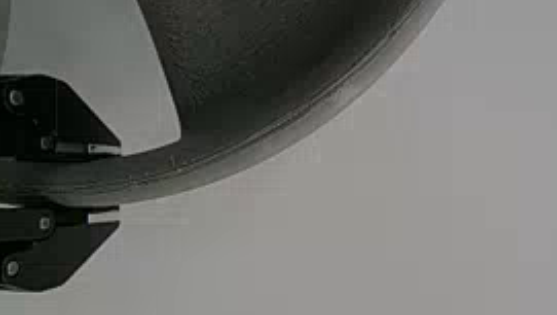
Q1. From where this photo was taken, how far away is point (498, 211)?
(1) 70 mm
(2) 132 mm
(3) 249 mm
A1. 3

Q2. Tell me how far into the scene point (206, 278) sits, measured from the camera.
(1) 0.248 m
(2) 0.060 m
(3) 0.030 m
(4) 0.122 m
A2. 1

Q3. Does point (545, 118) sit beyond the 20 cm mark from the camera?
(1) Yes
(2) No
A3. 1

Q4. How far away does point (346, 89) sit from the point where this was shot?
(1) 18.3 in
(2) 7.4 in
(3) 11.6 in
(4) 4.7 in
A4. 4

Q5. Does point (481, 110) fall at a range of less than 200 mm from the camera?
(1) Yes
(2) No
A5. 2

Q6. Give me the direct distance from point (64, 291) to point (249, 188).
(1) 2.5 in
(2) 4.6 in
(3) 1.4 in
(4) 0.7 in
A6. 2

